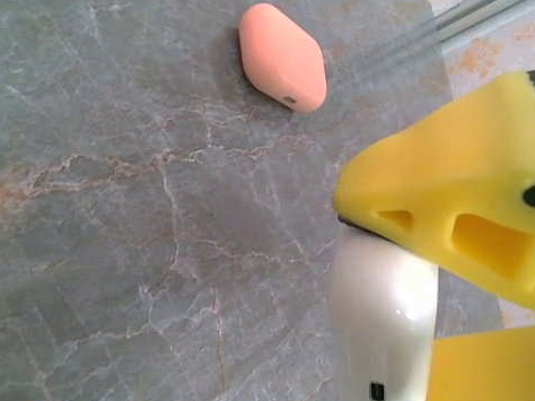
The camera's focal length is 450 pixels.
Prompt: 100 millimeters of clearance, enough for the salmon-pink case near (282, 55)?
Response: yep

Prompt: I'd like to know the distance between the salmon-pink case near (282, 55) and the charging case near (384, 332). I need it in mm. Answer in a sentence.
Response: The estimated distance from the charging case near (384, 332) to the salmon-pink case near (282, 55) is 180 millimeters.

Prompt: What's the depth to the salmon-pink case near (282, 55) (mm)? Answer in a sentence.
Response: From where the picture was taken, the salmon-pink case near (282, 55) is about 220 millimeters away.

